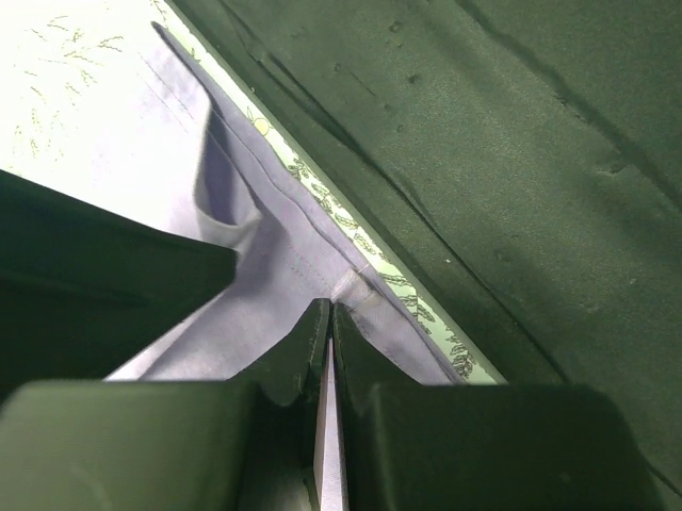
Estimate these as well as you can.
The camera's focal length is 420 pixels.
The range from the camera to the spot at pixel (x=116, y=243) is 12 centimeters.
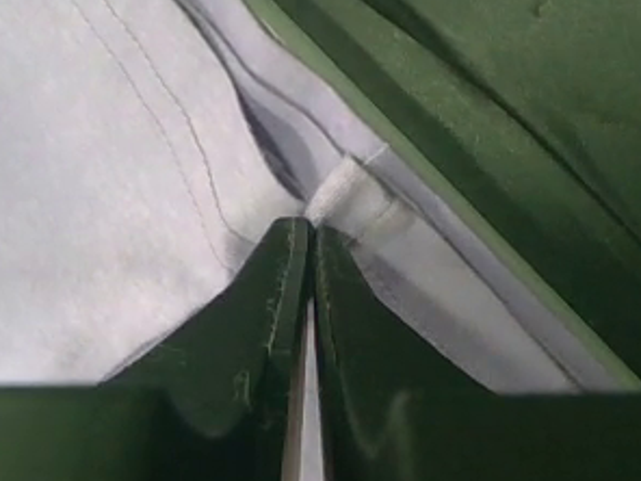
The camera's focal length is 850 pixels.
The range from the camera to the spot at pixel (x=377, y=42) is 16 centimeters.
